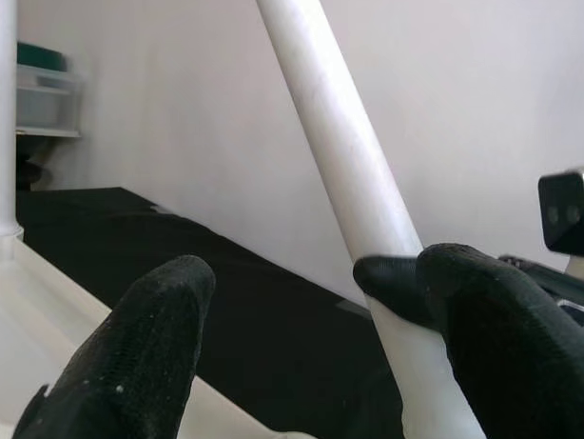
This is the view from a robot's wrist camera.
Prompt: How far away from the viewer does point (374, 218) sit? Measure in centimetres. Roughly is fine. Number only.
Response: 20

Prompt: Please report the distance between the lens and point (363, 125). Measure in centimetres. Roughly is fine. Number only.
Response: 21

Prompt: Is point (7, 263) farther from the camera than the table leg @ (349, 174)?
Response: Yes.

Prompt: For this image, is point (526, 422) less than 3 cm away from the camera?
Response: No.

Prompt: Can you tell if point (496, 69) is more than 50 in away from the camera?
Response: No.

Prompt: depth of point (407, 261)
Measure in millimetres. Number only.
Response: 187

